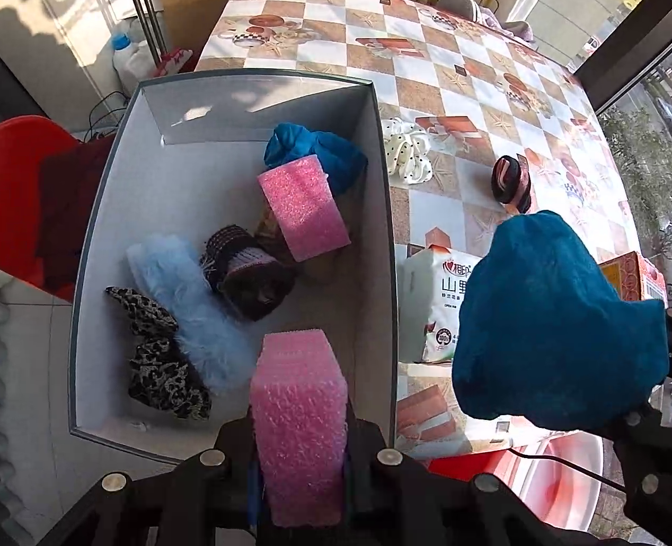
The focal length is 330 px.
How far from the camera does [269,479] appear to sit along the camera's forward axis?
7.0 centimetres

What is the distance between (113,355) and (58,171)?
0.561 metres

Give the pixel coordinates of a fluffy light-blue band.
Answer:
(196, 308)

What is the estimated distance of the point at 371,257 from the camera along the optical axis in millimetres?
246

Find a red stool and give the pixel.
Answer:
(5, 197)

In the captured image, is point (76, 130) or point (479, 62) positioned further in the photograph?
point (76, 130)

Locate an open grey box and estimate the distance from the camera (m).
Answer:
(222, 80), 0.236 m

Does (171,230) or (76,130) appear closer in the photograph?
(171,230)

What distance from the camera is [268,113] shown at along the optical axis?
283 millimetres

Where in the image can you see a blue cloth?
(318,152)

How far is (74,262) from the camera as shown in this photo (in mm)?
475

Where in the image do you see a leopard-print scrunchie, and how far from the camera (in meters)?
(159, 361), 0.200 meters

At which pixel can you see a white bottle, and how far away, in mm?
(136, 60), 733 mm

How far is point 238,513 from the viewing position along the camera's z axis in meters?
0.057

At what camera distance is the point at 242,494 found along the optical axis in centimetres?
6.2

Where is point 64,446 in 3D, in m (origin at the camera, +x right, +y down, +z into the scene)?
(-0.806, 0.498, 0.612)

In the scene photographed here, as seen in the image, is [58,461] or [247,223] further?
[58,461]

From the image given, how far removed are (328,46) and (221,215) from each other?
306 millimetres

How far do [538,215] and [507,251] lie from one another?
0.079ft

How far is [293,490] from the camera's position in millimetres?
70

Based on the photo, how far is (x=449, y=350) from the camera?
9.14 inches

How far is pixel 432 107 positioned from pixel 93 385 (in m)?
0.470

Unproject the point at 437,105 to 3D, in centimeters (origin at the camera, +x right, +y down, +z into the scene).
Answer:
(14.1, -22.9, 38.6)
